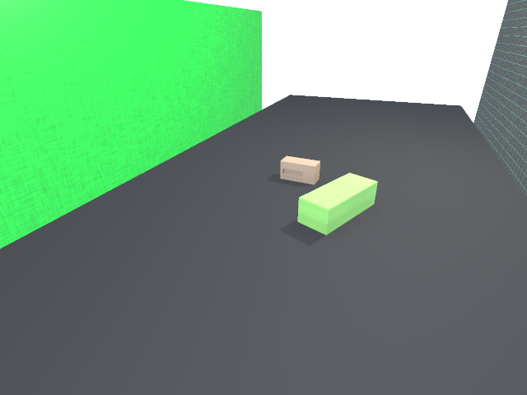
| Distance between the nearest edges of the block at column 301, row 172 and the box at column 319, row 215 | 3 inches |
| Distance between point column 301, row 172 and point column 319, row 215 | 8 inches |
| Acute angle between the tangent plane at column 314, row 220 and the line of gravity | 0° |
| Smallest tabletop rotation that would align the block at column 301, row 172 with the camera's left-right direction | 25° |
